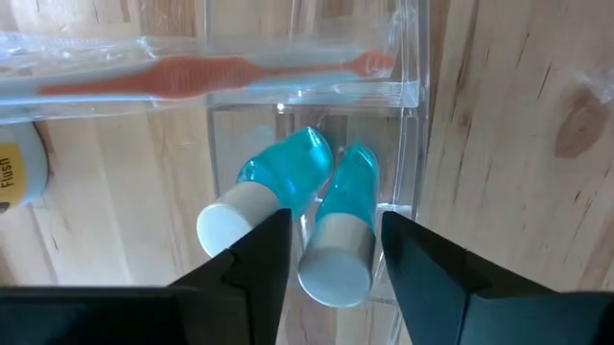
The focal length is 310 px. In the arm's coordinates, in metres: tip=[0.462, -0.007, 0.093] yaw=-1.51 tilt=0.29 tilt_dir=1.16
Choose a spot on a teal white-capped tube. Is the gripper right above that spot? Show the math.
Teal white-capped tube: at (342, 225)
Spot straight below the gripper: (337, 229)
Error right in the picture ≈ 0.003 m
Error up in the picture ≈ 0.007 m
Picture right, in the arm's axes = (cos(yaw), sin(yaw)) = (cos(-1.51), sin(-1.51)) = (0.061, -0.998)
Picture up, in the arm's axes = (-sin(yaw), cos(yaw)) = (0.998, 0.061)
Move = error right × picture right + error up × picture up = 0.003 × (0.061, -0.998) + 0.007 × (0.998, 0.061) = (0.007, -0.003) m
Goal = tip + move = (0.462, -0.007) + (0.007, -0.003) = (0.469, -0.010) m
Distance to move = √(0.007² + (-0.003)²) = 0.008 m
Lined up (within 0.02 m)? 0.008 < 0.02, so yes
